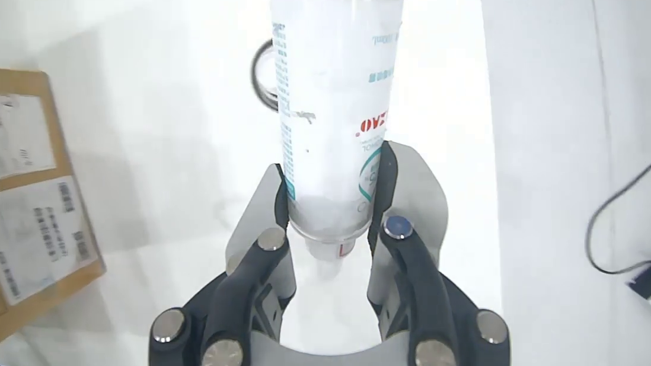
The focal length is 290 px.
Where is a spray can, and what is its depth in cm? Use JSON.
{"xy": [337, 23], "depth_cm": 7.1}
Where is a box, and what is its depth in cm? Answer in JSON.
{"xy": [34, 243], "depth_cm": 25.4}
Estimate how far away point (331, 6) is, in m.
0.069
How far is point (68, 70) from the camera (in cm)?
28.1
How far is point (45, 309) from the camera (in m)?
0.256
